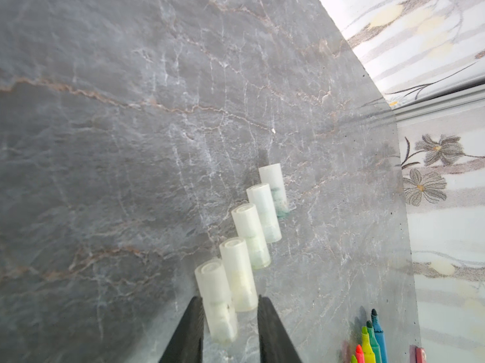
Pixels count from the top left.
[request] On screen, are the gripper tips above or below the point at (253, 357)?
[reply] above
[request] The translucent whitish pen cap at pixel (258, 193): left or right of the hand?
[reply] right
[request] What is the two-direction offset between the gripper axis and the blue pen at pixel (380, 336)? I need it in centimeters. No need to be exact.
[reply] right: 19 centimeters, down: 20 centimeters
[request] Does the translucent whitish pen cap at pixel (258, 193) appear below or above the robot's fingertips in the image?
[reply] above
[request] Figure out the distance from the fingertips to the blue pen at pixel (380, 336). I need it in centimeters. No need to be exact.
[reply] approximately 30 centimeters
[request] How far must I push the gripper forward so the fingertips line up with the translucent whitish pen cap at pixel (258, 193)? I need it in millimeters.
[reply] approximately 61 millimeters
